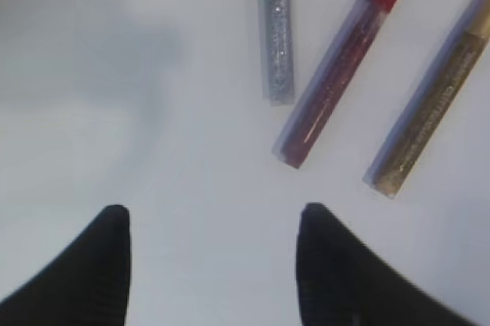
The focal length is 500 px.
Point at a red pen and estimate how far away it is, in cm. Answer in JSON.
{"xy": [315, 113], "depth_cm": 27.6}
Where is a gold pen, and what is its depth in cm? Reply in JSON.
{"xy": [400, 161], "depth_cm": 27.7}
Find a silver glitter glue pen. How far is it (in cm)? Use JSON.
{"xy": [279, 72], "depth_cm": 28.0}
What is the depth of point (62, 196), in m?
0.29
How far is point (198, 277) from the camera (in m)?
0.30
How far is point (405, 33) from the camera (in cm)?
28.1
